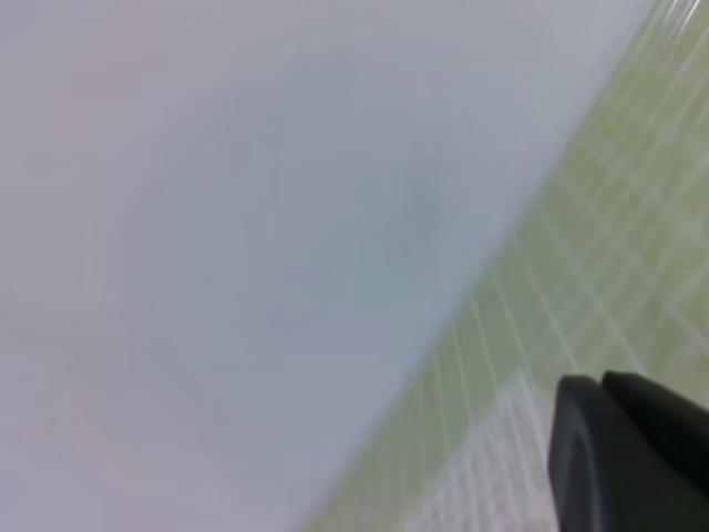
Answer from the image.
distance from camera to pixel <509, 203>? Answer in a sentence. Answer: It's roughly 0.798 m from the lens.
Distance to pixel <388, 273> exceeds distance to pixel <360, 51> by how much? Tell me briefly. Answer: Looks like 0.137 m.
What's the camera-distance offset of pixel <387, 121> beyond pixel <664, 370>? Tell me briefly. Answer: Roughly 0.323 m.
How far from the camera would you say pixel <183, 355> is? Answer in a sentence. Answer: I'd say 0.917 m.
What is the Euclidean distance between pixel <85, 448> and pixel <509, 203>? Tell me briefly. Answer: 0.699 m or so.
Tell me how far into the scene pixel <85, 448> sits, measured from the camera. Tell me briefly. Answer: About 1.004 m.
how far is it pixel <387, 121> to pixel <388, 273>
Tell me briefly. Answer: ~0.193 m
I'm wondering how far pixel <183, 355> is from pixel <360, 51>. Answer in a sentence. Answer: That's roughly 0.462 m.
